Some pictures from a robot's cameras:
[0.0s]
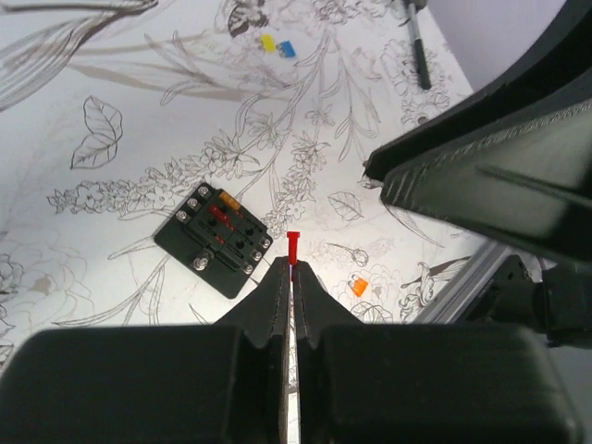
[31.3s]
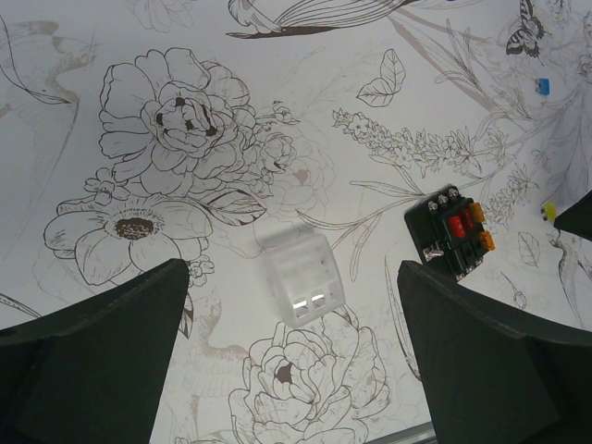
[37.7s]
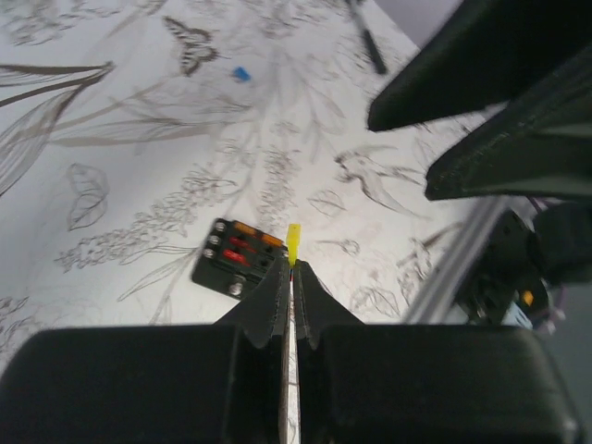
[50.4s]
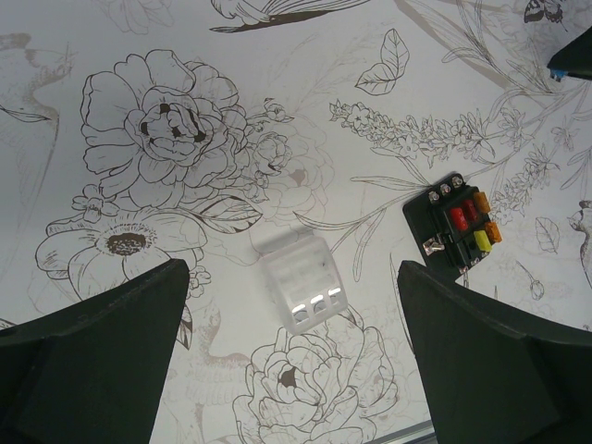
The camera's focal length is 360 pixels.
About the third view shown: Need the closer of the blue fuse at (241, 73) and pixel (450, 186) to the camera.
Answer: pixel (450, 186)
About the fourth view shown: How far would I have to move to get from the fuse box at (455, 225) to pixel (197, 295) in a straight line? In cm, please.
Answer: 21.5 centimetres
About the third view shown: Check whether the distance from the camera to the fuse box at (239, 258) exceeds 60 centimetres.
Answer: no
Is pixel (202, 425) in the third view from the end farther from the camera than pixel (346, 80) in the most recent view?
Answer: no
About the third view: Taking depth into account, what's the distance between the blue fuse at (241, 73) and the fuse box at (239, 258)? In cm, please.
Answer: 24.8 centimetres
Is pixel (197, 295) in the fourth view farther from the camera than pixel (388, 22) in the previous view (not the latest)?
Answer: no
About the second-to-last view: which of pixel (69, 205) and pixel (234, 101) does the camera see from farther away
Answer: pixel (234, 101)
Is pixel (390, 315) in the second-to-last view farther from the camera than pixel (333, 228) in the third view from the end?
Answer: yes
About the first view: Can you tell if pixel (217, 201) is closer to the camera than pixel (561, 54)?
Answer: no
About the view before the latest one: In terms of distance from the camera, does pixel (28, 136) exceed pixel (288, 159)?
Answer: no
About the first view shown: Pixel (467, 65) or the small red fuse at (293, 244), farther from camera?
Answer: pixel (467, 65)
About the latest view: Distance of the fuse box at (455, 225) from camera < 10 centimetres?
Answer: no
